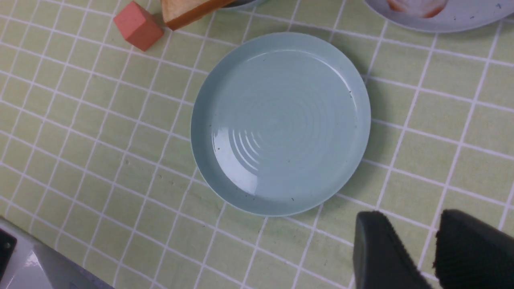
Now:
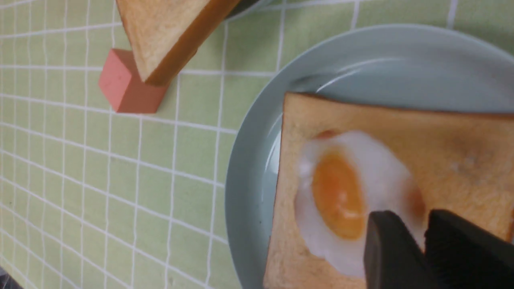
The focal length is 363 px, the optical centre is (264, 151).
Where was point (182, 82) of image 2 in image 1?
[172, 37]
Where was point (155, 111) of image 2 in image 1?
[145, 50]
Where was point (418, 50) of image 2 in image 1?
[312, 49]
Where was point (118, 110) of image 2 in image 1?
[126, 38]
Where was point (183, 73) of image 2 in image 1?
[176, 31]
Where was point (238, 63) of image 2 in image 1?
[217, 35]
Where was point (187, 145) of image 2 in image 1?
[166, 76]
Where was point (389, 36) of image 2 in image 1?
[302, 39]
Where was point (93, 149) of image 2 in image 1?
[75, 67]
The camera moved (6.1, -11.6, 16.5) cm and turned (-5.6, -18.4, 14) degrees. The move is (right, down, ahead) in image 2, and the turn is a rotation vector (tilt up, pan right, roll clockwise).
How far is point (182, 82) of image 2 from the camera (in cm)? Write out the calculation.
Same point in image 1: (172, 37)
Lens distortion: small
Without the rotation = (172, 37) rotated by (5.6, 18.4, -14) degrees = (260, 14)
Shift in x = 260 - 182 = 78 px
Pixels from centre = 260 - 264 = -4 px
Depth = (focal length * move right - pixels from centre * move ahead) / shift = (363 * 6.1 - (-4) * 16.5) / 78 = (2214.3 - (-66)) / 78 = 2280.3 / 78 = 29.2 cm
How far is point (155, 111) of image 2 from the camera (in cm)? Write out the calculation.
Same point in image 1: (145, 50)
Lens distortion: small
Without the rotation = (145, 50) rotated by (5.6, 18.4, -14) degrees = (239, 35)
Shift in x = 239 - 155 = 84 px
Pixels from centre = 239 - 264 = -25 px
Depth = (focal length * move right - pixels from centre * move ahead) / shift = (363 * 6.1 - (-25) * 16.5) / 84 = (2214.3 - (-412.5)) / 84 = 2626.8 / 84 = 31.3 cm
